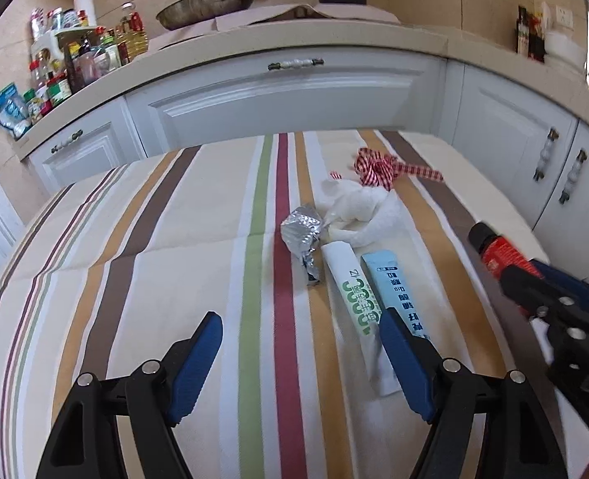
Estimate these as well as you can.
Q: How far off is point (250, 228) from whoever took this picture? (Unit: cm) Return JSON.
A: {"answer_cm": 19.8}
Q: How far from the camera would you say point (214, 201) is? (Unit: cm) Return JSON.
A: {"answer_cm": 23.1}
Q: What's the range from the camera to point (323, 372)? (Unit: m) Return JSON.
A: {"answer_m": 0.115}
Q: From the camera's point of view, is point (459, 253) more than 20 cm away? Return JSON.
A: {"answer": false}
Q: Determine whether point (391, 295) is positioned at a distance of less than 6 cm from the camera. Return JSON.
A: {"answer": false}
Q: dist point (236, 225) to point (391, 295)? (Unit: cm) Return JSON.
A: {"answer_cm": 13.0}
